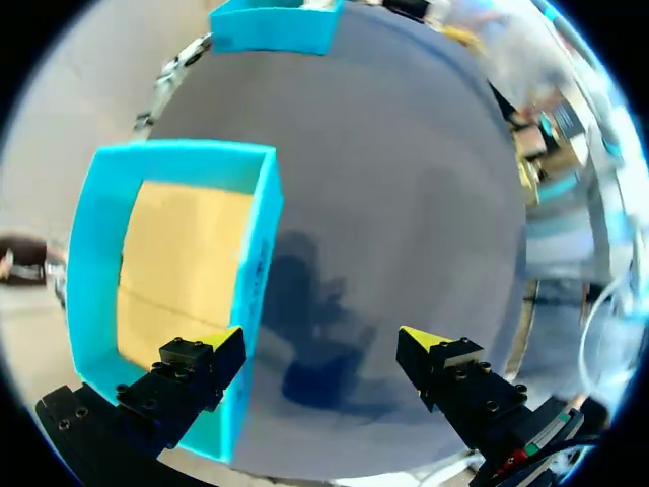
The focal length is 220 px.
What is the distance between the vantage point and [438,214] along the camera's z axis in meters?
0.357

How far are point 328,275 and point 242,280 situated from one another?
16.8 cm

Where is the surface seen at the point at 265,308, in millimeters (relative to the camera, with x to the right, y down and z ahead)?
(-86, 90, 303)

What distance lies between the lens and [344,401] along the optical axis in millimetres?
304

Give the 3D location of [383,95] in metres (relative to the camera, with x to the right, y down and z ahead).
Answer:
(0.136, -0.339, 0.374)

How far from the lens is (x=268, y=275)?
1.014ft

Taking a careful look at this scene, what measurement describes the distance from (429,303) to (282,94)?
0.486 m

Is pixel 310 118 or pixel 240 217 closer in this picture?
pixel 240 217

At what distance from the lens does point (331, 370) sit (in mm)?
307

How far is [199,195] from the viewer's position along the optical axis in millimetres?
300

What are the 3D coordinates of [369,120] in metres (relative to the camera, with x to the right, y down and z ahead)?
(0.092, -0.252, 0.360)

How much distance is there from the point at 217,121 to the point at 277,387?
486mm

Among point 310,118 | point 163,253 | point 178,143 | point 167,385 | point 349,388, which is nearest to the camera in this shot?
point 167,385

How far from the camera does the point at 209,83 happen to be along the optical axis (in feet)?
1.072

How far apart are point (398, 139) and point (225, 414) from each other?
1.647 feet

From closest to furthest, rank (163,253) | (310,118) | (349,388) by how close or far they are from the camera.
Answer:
1. (163,253)
2. (349,388)
3. (310,118)

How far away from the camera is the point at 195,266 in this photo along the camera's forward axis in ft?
0.952

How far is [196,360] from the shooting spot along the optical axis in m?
0.062

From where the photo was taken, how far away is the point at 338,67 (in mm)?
370

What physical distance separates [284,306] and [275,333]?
0.044 meters

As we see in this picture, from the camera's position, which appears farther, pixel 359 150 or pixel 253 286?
pixel 359 150

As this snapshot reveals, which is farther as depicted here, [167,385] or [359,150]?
[359,150]

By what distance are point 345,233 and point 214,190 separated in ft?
0.727
